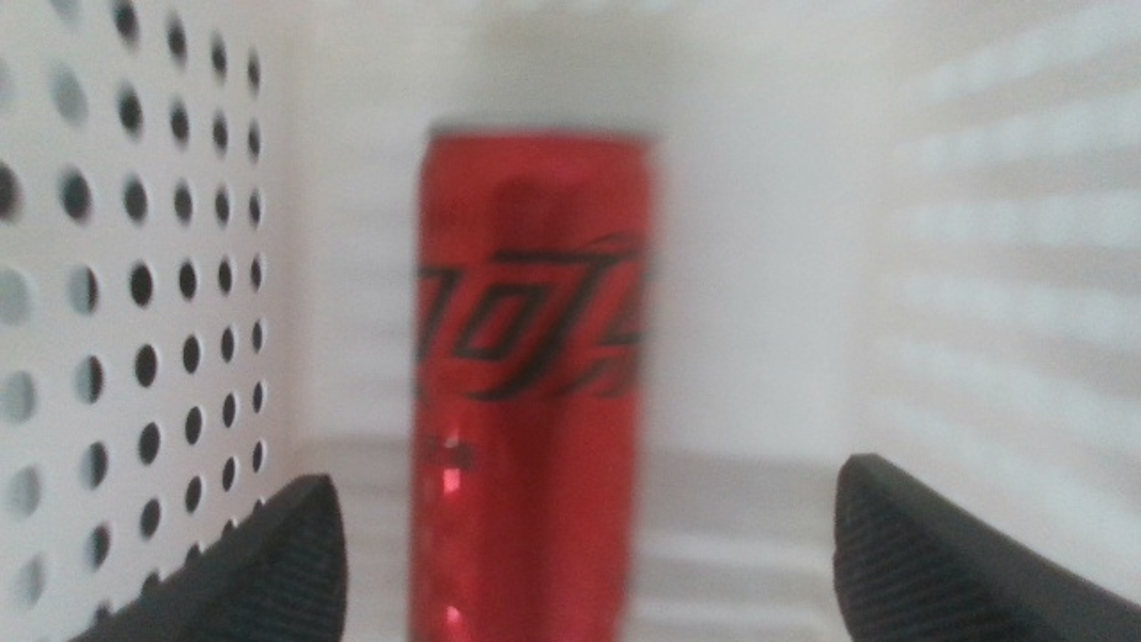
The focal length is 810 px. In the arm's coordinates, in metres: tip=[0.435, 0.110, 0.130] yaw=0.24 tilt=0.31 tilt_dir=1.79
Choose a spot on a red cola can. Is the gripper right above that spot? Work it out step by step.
Red cola can: pixel (526, 386)
Where the gripper would land: (585, 410)
Offset right in the picture ≈ -0.014 m
Offset up in the picture ≈ 0.014 m
Picture right, in the arm's axes = (cos(yaw), sin(yaw)) = (cos(0.24), sin(0.24)) = (0.971, 0.238)
Picture up, in the arm's axes = (-sin(yaw), cos(yaw)) = (-0.238, 0.971)
Move = offset right × picture right + offset up × picture up = -0.014 × (0.971, 0.238) + 0.014 × (-0.238, 0.971) = (-0.017, 0.010) m
Goal = tip + move = (0.435, 0.110) + (-0.017, 0.010) = (0.418, 0.120) m
Distance to move = √((-0.017)² + 0.010²) = 0.01972 m
Lined up (within 0.02 m)? 0.01972 < 0.02, so yes
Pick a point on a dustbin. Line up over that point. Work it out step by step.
Dustbin: pixel (107, 268)
Where the gripper would land: (585, 410)
Offset right in the picture ≈ -0.087 m
Offset up in the picture ≈ 0.043 m
Picture right, in the arm's axes = (cos(yaw), sin(yaw)) = (cos(0.24), sin(0.24)) = (0.971, 0.238)
Picture up, in the arm's axes = (-sin(yaw), cos(yaw)) = (-0.238, 0.971)
Move = offset right × picture right + offset up × picture up = -0.087 × (0.971, 0.238) + 0.043 × (-0.238, 0.971) = (-0.095, 0.021) m
Goal = tip + move = (0.435, 0.110) + (-0.095, 0.021) = (0.340, 0.131) m
Distance to move = √((-0.095)² + 0.021²) = 0.097 m
Already lined up (within 0.02 m)? 0.097 ≥ 0.02, so no
